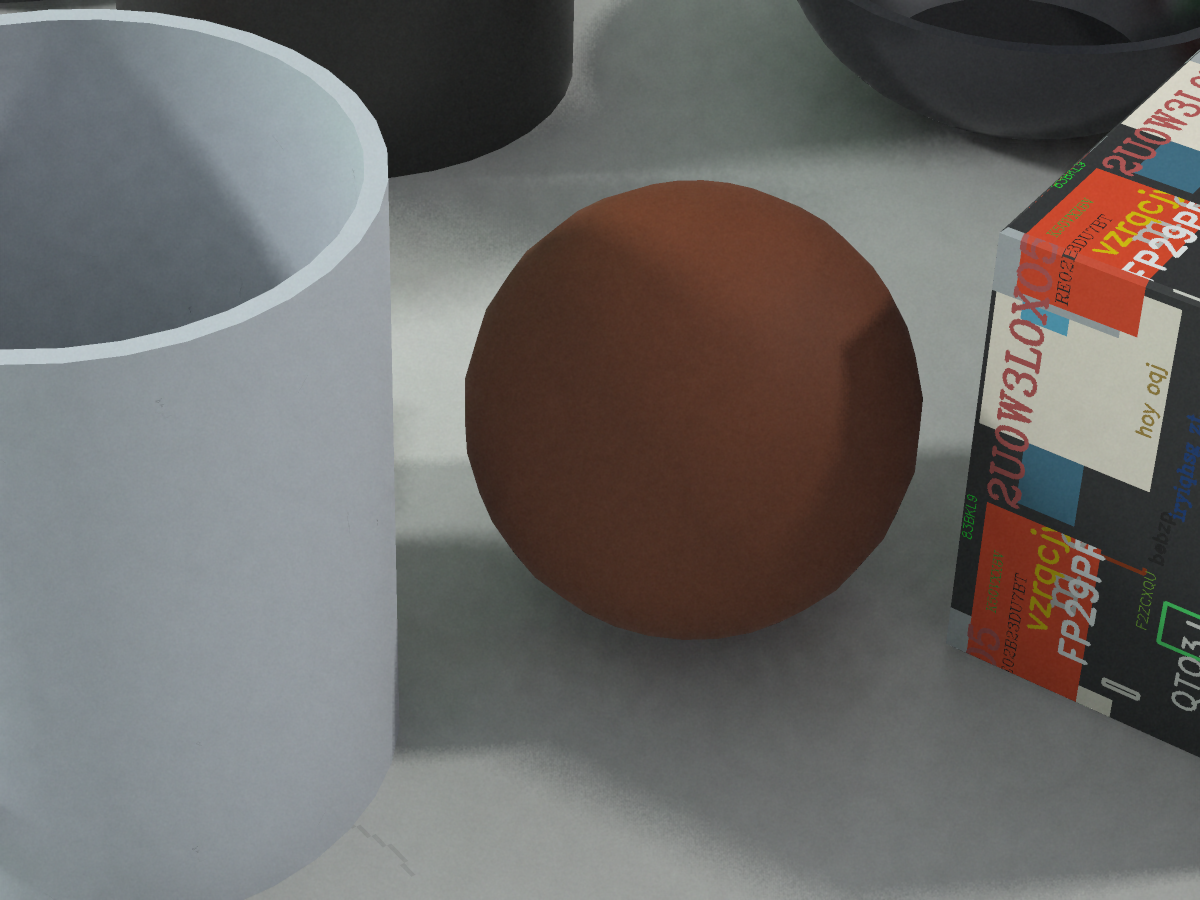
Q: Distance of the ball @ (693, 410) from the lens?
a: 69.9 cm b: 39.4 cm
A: b
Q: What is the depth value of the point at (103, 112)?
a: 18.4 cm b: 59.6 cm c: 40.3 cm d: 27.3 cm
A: c
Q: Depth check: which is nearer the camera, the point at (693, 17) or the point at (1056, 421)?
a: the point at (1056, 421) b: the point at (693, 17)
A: a
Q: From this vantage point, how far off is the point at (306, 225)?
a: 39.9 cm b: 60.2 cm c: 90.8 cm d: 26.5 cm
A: a
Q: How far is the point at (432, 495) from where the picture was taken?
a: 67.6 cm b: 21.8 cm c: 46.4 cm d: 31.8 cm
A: c
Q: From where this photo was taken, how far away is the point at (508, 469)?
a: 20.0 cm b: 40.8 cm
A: b
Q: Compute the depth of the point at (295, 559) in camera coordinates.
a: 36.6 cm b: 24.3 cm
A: a
